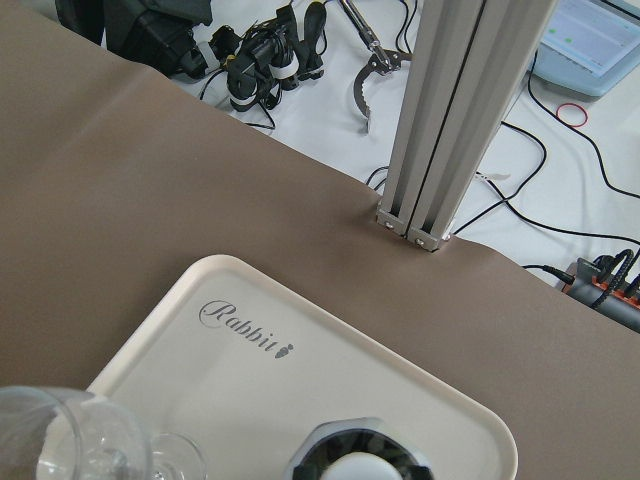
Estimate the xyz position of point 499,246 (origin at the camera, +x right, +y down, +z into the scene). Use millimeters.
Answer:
(212, 10, 550)

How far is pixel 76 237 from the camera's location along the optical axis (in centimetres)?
44.3

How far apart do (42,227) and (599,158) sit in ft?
2.114

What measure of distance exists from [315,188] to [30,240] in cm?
27.9

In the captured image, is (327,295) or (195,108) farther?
(195,108)

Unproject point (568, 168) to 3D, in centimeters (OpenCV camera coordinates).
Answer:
(32.3, -9.2, 60.4)

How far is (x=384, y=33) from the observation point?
2.413 ft

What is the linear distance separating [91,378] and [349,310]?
221mm

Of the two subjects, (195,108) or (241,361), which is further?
(195,108)

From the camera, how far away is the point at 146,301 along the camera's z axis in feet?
1.350

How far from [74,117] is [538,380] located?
535mm

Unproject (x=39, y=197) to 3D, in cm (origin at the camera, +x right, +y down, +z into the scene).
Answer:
(-28.4, -4.1, 46.5)

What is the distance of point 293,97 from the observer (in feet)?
2.185

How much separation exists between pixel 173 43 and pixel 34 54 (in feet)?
0.557

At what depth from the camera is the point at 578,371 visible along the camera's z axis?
379 millimetres

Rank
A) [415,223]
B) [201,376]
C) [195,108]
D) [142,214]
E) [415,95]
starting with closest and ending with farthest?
1. [415,95]
2. [201,376]
3. [415,223]
4. [142,214]
5. [195,108]

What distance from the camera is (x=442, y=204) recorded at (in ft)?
1.211

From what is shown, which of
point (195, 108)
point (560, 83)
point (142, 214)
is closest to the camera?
point (142, 214)

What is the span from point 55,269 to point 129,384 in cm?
13.7

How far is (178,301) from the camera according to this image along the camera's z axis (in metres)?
0.408

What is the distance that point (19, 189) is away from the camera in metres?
0.469

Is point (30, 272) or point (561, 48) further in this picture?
point (561, 48)

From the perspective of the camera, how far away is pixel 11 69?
552 millimetres
